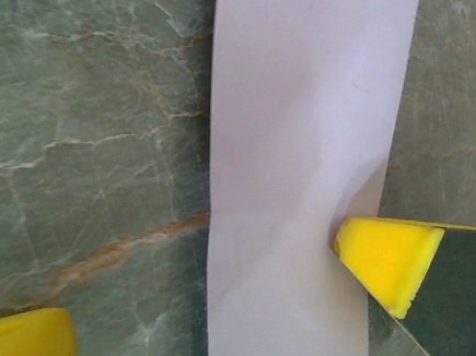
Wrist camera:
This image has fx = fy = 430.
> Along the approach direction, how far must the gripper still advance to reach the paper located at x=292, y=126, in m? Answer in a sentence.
Moving straight along its axis, the tool tip reaches the level of the paper located at x=292, y=126 after 0.078 meters.
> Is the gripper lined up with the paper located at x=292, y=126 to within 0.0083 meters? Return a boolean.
False
